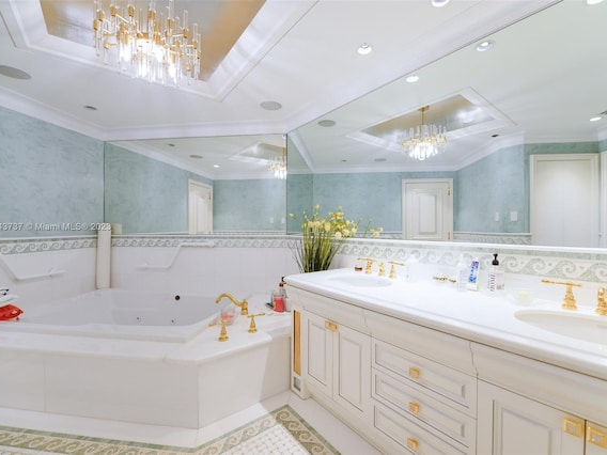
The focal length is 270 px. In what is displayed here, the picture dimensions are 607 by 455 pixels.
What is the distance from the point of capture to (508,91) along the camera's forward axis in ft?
4.23

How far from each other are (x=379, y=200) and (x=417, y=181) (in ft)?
1.04

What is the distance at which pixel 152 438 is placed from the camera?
1.53 m

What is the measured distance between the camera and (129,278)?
3.17 metres

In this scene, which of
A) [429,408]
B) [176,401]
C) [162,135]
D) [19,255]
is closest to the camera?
[429,408]

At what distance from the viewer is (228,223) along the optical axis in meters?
3.04

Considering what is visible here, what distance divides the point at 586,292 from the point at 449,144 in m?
0.96

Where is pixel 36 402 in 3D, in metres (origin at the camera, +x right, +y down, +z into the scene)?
(-1.62, 1.06, 1.74)

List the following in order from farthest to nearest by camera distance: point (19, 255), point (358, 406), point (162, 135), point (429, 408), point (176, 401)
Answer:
point (162, 135), point (19, 255), point (176, 401), point (358, 406), point (429, 408)

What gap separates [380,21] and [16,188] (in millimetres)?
3053

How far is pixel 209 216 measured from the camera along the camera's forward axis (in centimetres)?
306

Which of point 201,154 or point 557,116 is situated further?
point 201,154

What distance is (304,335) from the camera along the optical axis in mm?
1758

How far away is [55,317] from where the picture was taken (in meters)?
2.45

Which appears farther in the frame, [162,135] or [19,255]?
[162,135]

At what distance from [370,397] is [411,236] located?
0.98 meters

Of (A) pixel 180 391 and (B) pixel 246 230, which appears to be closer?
(A) pixel 180 391

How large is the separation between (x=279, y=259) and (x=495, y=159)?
6.94 feet

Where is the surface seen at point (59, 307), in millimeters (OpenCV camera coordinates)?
(-2176, 713, 2553)

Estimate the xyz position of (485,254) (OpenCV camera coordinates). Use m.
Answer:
(0.97, 0.14, 1.39)

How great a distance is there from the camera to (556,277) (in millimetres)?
1159

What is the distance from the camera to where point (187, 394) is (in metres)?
1.59

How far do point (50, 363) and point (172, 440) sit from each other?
0.90 meters
